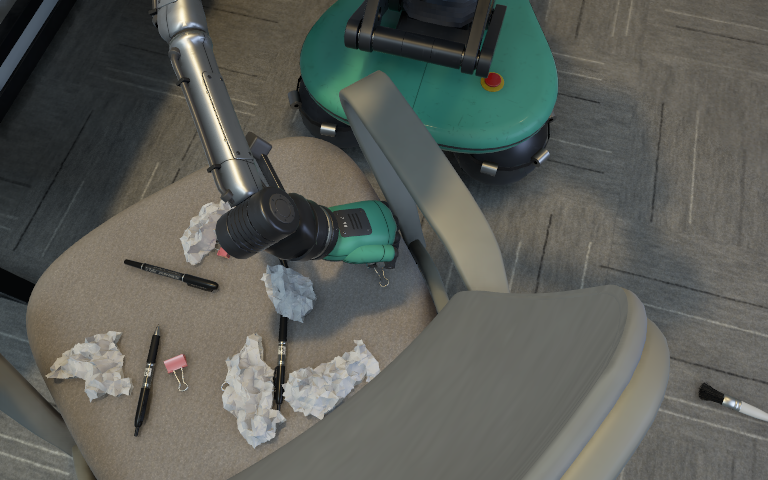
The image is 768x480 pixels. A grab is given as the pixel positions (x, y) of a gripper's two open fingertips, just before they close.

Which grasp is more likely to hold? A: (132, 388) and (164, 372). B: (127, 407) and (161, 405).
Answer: B

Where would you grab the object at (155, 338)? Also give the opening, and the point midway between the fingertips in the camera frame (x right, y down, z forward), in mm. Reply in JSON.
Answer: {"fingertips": [[134, 392], [158, 391]], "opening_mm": 30, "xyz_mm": [-303, 194, 711]}

